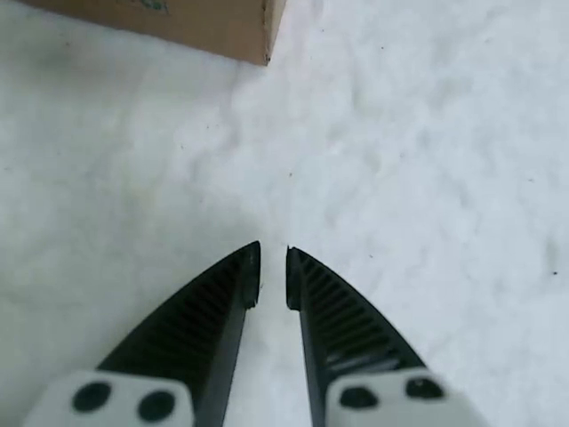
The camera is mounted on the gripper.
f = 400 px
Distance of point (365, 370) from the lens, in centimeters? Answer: 8.5
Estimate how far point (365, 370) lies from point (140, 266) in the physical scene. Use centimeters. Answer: 9.2
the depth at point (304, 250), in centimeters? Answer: 14.9
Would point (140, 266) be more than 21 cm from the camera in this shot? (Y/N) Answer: N
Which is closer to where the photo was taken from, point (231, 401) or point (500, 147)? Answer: point (231, 401)
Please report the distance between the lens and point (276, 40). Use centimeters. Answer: 16.4
